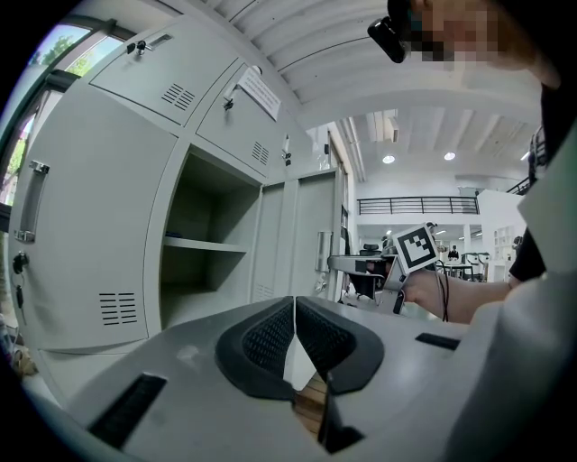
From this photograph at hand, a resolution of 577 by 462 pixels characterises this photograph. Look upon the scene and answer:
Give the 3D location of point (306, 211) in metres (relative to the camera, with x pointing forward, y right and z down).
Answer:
(0.362, 0.044, -0.051)

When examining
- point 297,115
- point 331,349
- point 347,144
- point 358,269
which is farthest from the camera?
point 347,144

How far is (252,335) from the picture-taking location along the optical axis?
6.1 cm

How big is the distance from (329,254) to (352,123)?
5.112 metres

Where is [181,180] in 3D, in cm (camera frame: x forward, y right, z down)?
(43.5, -42.7, -19.5)

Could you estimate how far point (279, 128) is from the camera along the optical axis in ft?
1.618

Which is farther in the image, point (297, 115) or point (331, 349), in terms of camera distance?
point (297, 115)

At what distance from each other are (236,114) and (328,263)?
48.5 centimetres

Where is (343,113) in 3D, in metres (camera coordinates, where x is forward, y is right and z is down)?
(1.169, 0.576, -1.289)

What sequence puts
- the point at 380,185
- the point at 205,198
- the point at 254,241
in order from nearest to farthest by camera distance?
the point at 254,241 → the point at 205,198 → the point at 380,185

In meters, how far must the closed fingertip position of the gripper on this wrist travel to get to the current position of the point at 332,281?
0.219

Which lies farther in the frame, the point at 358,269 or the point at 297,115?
the point at 297,115

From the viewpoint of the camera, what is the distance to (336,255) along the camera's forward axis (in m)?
0.265

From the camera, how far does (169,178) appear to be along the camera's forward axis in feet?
0.680

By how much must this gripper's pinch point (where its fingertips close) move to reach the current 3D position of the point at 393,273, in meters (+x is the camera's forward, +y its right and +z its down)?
(0.065, 0.150, 0.013)

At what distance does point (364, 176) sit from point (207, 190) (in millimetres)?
6828

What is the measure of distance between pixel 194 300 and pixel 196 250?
27.4 cm

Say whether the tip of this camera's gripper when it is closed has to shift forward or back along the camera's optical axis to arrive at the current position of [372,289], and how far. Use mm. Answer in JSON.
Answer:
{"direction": "forward", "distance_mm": 123}

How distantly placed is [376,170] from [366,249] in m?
4.850

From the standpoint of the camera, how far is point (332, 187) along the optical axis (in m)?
0.339

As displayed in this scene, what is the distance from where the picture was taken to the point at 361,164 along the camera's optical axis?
5.115 meters

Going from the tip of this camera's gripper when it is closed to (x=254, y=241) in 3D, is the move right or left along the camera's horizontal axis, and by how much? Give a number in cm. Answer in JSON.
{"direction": "left", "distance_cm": 11.7}

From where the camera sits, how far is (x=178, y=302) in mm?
335

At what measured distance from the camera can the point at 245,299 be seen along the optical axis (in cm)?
42.0

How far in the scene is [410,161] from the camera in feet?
14.291

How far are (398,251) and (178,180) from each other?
42.1 centimetres

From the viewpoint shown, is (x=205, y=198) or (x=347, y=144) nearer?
(x=205, y=198)
